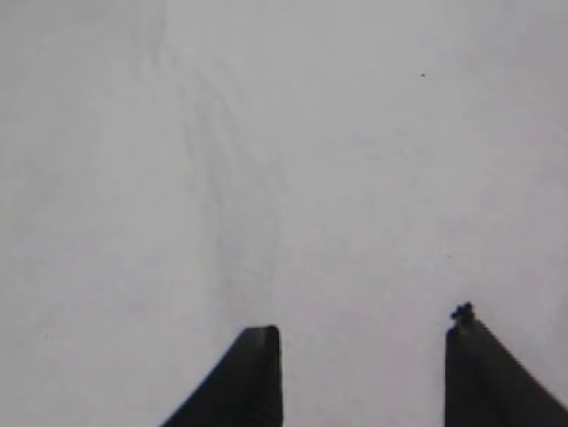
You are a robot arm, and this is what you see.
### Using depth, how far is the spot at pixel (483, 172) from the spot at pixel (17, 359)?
18.2 centimetres.

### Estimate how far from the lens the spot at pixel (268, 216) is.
26.0 centimetres.

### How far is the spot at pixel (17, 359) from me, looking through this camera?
26.8 centimetres.

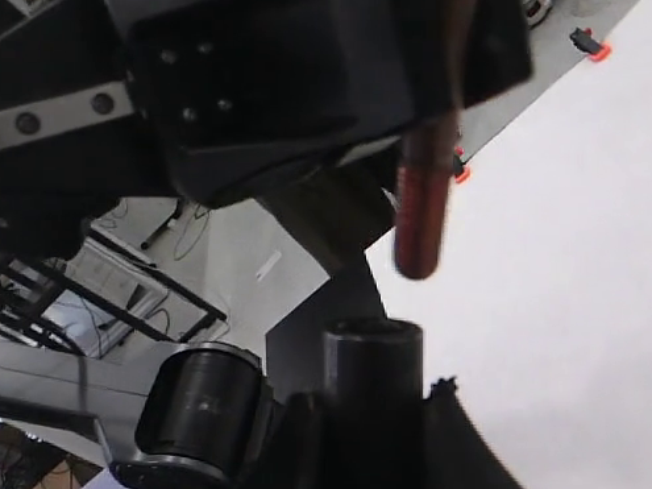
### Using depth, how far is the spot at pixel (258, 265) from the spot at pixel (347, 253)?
172.2 centimetres.

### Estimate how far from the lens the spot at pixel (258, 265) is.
293.4 centimetres.

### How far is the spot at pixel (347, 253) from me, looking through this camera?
124.8 centimetres.

